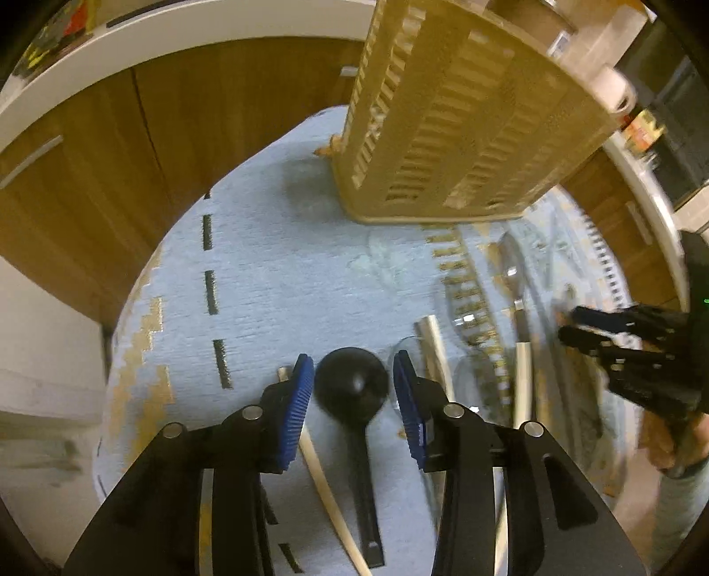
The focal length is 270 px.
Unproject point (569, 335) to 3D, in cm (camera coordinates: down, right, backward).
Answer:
(3.4, 17.8, -17.2)

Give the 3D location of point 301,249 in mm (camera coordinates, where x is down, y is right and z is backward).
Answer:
(-27, -31, -160)

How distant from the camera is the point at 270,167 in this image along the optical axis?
176 millimetres

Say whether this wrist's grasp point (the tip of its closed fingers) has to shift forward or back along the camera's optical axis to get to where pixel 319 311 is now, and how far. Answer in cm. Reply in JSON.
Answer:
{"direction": "forward", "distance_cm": 1.9}

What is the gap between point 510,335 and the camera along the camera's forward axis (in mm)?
174

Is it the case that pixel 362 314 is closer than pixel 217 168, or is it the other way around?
pixel 362 314

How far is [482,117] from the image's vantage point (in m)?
0.099

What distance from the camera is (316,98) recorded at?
265 millimetres

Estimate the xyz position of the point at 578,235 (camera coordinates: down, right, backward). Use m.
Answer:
(-0.073, 0.282, -0.251)

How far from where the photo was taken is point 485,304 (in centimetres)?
17.7

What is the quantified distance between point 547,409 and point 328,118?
31.8 centimetres

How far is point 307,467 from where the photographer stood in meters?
0.120

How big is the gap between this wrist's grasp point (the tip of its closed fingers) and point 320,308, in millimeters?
38

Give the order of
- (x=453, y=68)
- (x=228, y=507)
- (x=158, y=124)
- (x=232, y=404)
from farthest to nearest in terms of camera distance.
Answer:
(x=158, y=124) > (x=232, y=404) > (x=453, y=68) > (x=228, y=507)

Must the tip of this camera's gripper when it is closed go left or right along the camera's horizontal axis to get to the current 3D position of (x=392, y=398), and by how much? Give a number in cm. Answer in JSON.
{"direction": "right", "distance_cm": 2.2}

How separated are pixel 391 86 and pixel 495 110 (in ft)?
0.164

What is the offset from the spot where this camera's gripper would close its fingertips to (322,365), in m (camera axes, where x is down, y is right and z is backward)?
(0.002, -0.016, -0.006)

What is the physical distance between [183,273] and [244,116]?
9.16 inches

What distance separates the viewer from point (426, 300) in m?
0.167

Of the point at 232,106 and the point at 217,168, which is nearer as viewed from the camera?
the point at 232,106

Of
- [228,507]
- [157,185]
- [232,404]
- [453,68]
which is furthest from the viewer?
[157,185]

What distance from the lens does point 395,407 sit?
0.141m

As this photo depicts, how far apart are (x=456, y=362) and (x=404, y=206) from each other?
0.341ft

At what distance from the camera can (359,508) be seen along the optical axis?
0.116 meters

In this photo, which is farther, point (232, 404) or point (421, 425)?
point (232, 404)

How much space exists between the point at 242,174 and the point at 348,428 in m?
0.177

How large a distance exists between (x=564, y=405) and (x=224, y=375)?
25.5 cm
